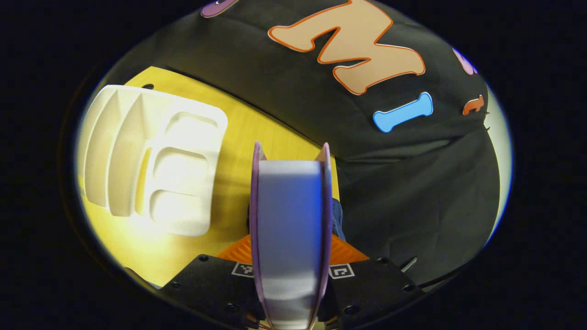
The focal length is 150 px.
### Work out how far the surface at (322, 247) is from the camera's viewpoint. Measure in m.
0.067

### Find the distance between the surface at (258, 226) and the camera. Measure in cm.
6.8

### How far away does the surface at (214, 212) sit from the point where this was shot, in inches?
13.2

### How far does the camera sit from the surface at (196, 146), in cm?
20.2

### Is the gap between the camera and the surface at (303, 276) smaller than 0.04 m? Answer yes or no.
no

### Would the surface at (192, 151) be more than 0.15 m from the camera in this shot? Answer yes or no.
yes

